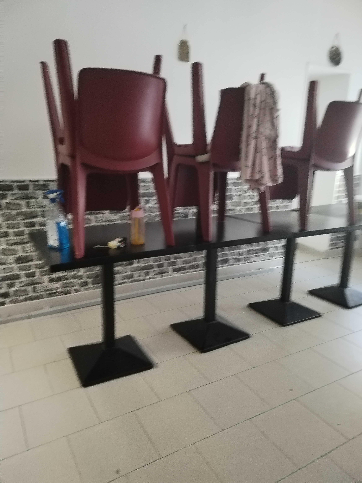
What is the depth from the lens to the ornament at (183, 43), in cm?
286.2
